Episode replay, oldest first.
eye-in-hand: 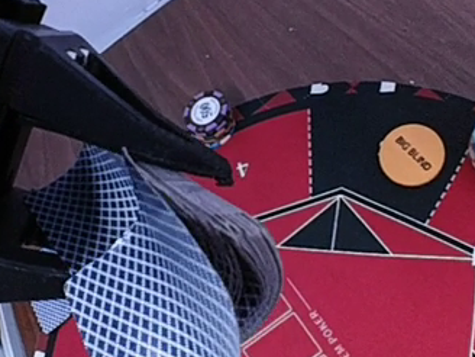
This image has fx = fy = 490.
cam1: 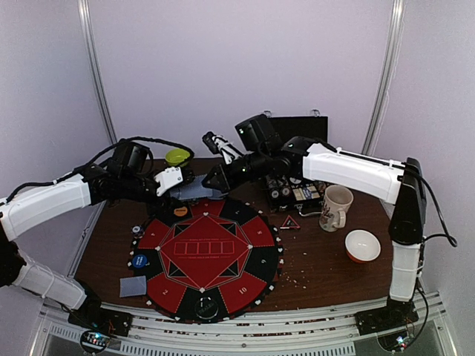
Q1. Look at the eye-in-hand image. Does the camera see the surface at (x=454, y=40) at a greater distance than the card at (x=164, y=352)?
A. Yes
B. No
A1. A. Yes

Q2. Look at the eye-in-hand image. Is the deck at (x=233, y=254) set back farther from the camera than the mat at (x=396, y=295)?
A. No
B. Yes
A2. A. No

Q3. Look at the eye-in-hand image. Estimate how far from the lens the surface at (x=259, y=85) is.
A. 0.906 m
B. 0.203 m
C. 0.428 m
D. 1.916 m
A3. C. 0.428 m

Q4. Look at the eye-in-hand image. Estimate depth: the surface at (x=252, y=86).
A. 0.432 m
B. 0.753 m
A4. A. 0.432 m

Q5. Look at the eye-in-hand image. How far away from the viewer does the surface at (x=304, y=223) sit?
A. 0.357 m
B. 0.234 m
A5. A. 0.357 m

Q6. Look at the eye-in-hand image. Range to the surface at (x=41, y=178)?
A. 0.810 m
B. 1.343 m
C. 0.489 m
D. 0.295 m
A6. C. 0.489 m

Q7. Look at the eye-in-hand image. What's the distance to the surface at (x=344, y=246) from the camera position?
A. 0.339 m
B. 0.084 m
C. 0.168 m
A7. A. 0.339 m

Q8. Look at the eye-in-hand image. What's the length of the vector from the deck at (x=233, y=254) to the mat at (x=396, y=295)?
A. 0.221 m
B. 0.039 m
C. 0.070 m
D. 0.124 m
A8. A. 0.221 m

